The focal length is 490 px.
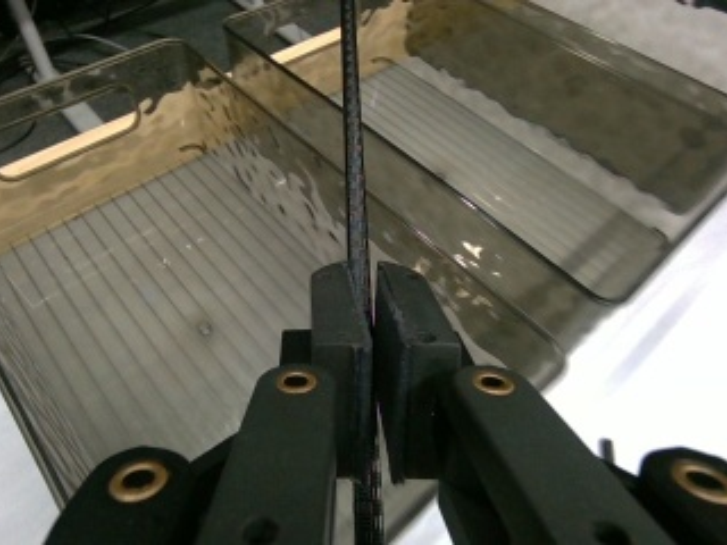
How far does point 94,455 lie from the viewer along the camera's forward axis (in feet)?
0.681

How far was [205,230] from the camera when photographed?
28.3cm

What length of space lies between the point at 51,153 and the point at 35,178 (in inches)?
0.66

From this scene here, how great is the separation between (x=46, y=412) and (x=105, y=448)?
0.104 ft

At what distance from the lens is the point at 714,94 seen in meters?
0.287

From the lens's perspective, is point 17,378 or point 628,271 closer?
point 17,378

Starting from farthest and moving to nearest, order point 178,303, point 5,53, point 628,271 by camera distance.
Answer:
1. point 5,53
2. point 628,271
3. point 178,303

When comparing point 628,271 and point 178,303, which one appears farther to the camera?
point 628,271

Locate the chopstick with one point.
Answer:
[353, 171]

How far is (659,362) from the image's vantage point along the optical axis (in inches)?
10.70

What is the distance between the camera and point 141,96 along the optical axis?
273 mm

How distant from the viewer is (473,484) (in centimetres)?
6.9

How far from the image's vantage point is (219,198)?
0.299 metres

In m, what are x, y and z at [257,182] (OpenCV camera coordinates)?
(-0.063, -0.053, 0.288)

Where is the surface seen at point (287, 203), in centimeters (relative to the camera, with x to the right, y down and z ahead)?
(-4.3, -3.9, 27.5)

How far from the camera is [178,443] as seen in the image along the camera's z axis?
0.214m

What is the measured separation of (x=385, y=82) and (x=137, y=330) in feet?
0.872

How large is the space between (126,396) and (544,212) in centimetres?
26.5
